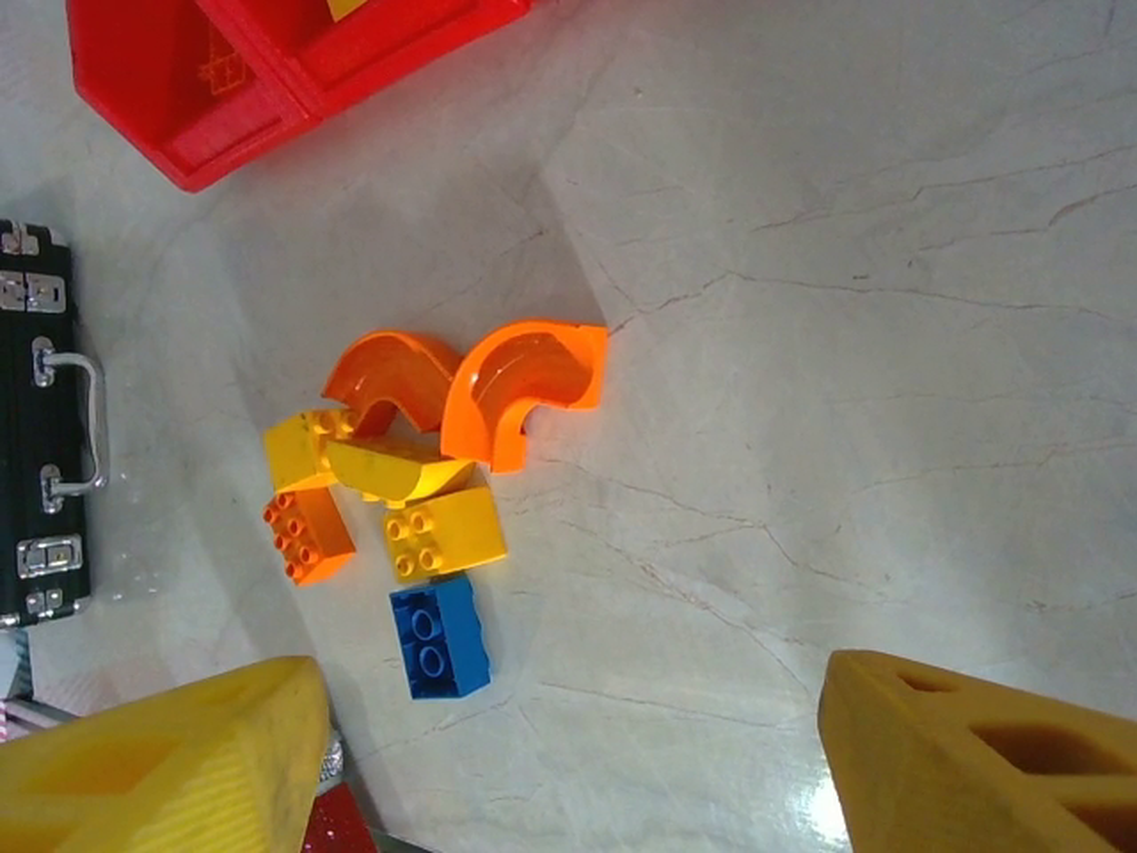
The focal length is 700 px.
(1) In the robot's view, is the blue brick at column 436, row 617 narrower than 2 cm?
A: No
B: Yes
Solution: A
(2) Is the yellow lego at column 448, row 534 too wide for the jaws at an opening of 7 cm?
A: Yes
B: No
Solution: B
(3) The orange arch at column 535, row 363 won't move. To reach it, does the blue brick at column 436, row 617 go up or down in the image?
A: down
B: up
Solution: B
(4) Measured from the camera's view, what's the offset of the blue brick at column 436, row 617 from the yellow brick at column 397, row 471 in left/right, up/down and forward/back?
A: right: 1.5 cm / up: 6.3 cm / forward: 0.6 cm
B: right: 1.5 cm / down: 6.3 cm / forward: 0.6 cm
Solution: B
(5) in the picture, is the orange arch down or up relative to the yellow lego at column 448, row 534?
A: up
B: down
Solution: A
